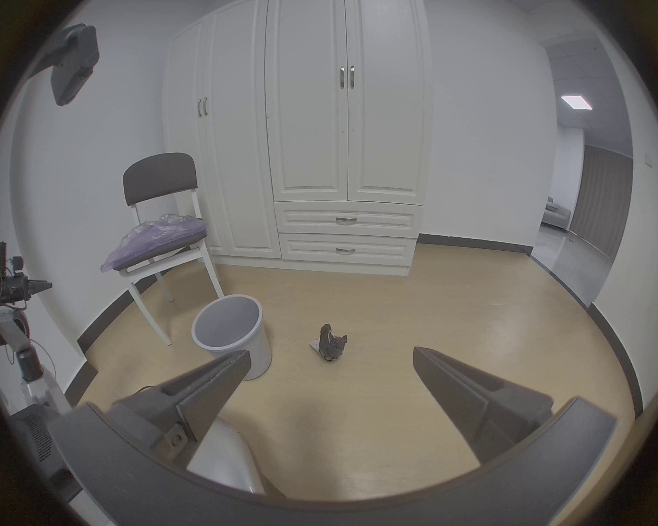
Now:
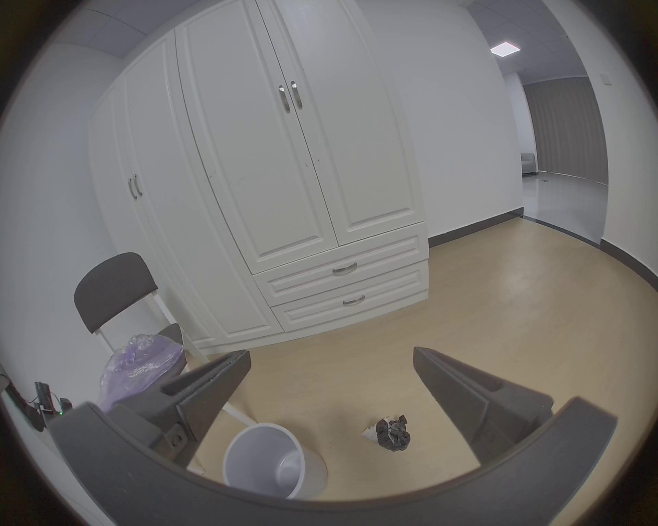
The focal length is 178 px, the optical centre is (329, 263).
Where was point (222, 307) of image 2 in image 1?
[241, 222]
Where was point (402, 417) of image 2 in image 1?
[345, 337]
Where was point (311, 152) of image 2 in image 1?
[349, 123]
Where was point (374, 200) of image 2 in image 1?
[385, 174]
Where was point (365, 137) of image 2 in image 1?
[394, 124]
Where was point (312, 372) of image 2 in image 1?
[292, 293]
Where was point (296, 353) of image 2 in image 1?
[285, 278]
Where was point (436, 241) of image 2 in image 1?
[436, 240]
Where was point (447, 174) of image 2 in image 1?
[468, 185]
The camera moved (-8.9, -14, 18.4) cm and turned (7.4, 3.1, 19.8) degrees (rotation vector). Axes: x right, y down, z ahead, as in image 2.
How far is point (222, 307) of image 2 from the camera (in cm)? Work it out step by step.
In image 1: (241, 222)
Lens distortion: too large to triangulate
Estimated depth ≈ 80.9 cm
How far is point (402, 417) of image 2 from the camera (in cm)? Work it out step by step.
In image 1: (345, 337)
Lens distortion: too large to triangulate
Estimated depth ≈ 39.2 cm
